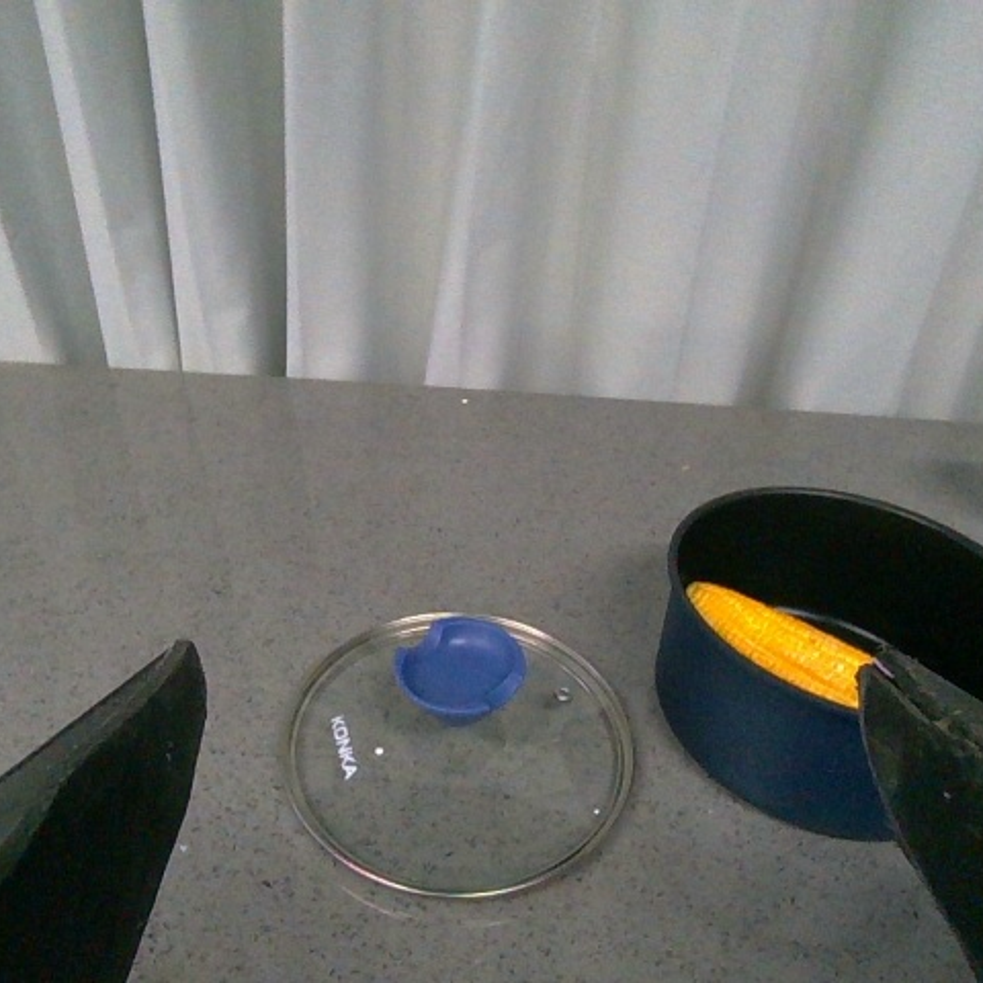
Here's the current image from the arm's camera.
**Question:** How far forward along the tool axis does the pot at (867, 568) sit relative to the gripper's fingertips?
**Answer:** The along-axis distance from the fingertips to the pot at (867, 568) works out to 11.5 inches.

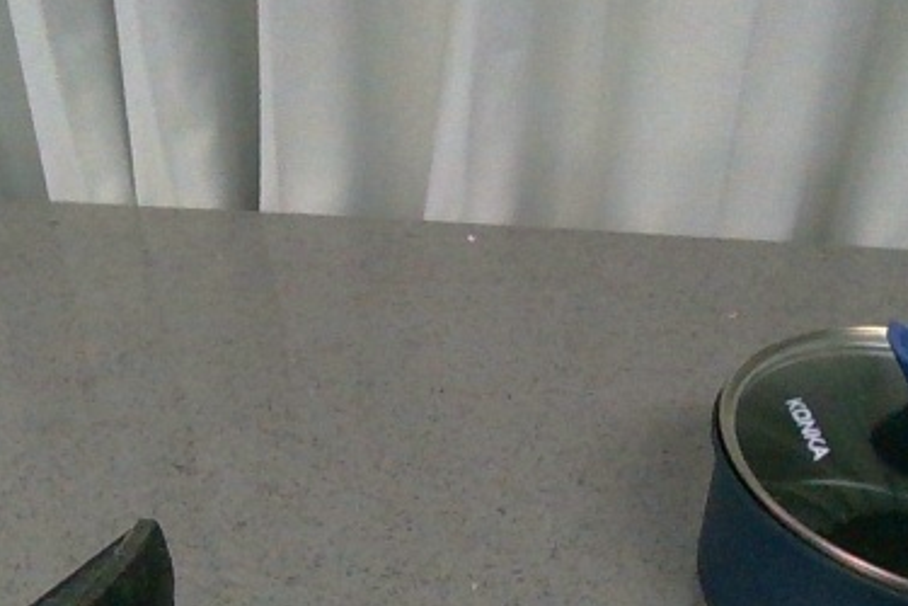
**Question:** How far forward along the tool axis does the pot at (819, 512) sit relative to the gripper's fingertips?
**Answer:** The along-axis distance from the fingertips to the pot at (819, 512) works out to 7.6 inches.

